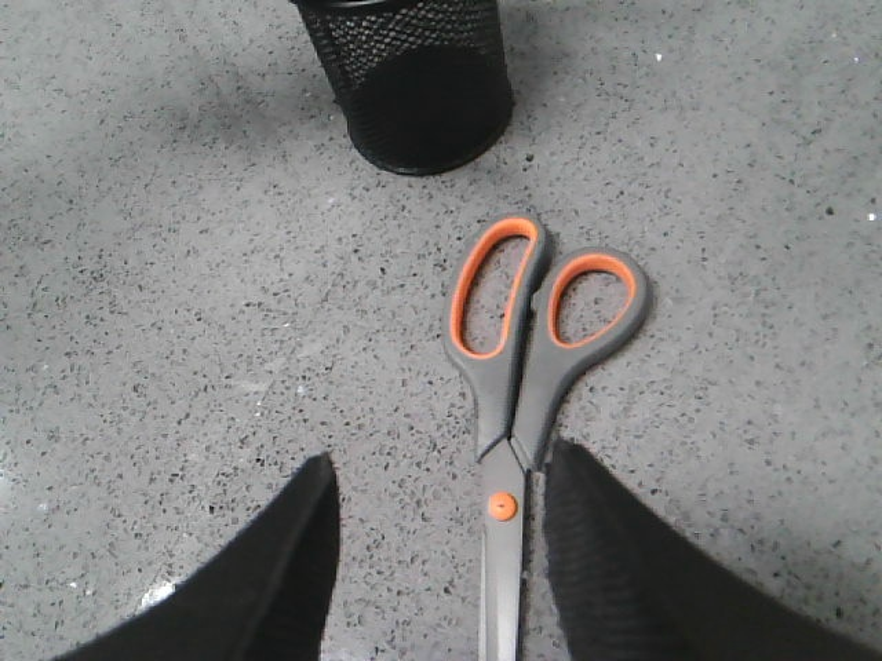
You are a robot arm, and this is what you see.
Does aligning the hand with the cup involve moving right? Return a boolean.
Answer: false
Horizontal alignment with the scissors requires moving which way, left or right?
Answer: right
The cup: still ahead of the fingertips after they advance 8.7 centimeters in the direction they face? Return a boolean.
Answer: true
